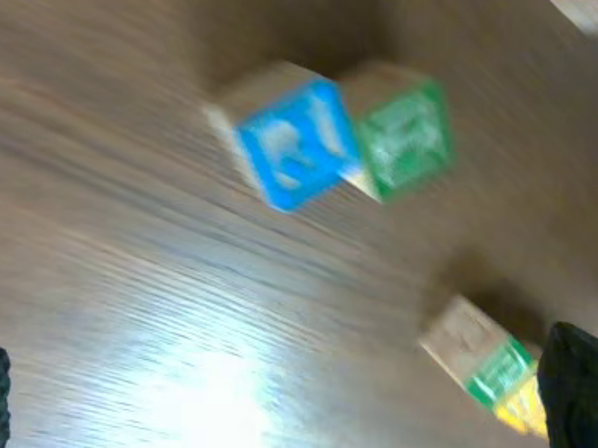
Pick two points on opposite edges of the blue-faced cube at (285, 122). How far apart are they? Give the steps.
Physical size: about 4.4 cm
Edge pixels: (255, 73), (326, 190)
Size in pixels = sqrt((326 - 255)^2 + (190 - 73)^2) = 137 px
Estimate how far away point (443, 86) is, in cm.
19.0
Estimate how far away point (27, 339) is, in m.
0.17
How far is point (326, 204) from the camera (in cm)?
19.1
